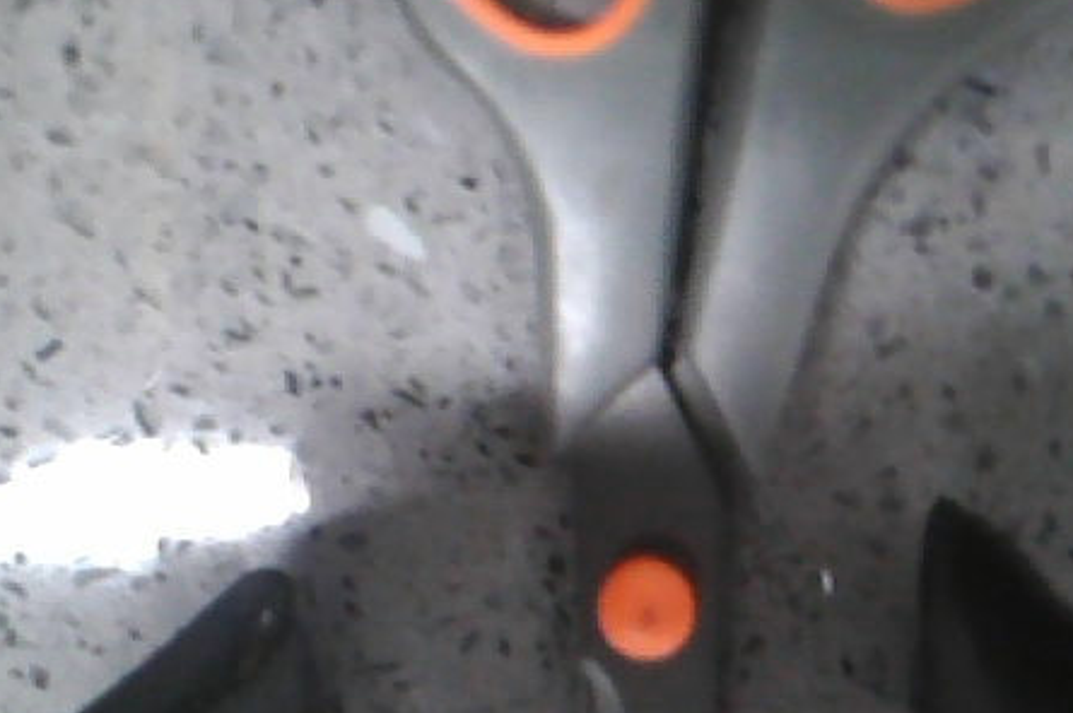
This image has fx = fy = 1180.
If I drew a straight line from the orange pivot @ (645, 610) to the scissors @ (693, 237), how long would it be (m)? Just about 0.038 m.
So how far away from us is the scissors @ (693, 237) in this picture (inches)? It's about 4.7 in away.
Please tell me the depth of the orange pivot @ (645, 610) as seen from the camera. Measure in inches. It's roughly 4.7 in from the lens.
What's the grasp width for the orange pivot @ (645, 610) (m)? It's about 0.010 m across.
